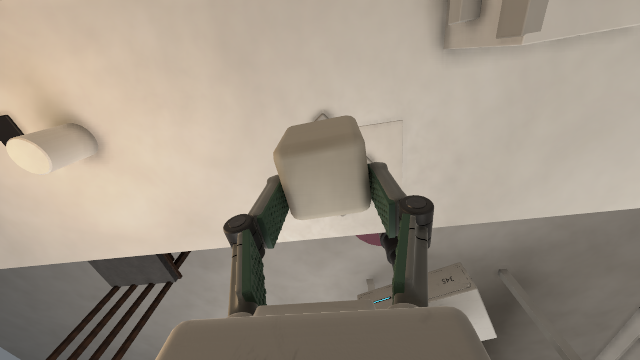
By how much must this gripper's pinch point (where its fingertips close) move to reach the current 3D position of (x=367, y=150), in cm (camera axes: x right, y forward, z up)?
(11.7, 42.2, 8.3)

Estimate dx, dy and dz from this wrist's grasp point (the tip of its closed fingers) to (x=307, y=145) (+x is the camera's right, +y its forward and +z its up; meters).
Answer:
(-0.013, -0.025, 0.028)

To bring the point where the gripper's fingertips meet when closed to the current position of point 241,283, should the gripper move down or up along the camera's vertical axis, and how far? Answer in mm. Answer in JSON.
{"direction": "down", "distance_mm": 33}

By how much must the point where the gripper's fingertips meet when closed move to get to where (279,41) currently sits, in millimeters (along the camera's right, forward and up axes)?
(-91, 314, 299)

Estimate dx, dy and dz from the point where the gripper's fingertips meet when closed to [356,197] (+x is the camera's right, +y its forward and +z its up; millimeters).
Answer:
(18, -13, -4)

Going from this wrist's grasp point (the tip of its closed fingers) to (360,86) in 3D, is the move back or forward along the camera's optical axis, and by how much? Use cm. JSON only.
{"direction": "forward", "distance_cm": 35.1}

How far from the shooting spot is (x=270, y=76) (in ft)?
1.660

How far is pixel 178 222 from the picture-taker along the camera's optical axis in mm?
727

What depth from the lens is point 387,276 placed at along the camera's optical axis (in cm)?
193.9

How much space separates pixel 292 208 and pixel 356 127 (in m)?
0.069

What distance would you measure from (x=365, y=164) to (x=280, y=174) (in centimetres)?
5.3

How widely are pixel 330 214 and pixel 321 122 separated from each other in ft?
0.221

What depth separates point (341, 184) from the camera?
0.141 m

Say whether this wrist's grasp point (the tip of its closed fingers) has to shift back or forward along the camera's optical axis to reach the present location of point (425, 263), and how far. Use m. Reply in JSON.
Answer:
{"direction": "back", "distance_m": 0.070}

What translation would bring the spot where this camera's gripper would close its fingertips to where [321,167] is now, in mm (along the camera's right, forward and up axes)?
(-4, -22, 15)

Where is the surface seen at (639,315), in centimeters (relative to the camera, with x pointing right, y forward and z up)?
(287.5, 201.8, -121.9)

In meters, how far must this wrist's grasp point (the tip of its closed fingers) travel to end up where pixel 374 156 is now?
0.456

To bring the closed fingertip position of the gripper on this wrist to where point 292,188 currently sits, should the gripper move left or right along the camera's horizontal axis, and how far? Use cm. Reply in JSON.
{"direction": "left", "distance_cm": 2.3}

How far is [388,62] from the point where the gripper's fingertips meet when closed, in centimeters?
44.1

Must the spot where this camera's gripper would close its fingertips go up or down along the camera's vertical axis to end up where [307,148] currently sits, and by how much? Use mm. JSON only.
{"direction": "up", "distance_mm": 26}
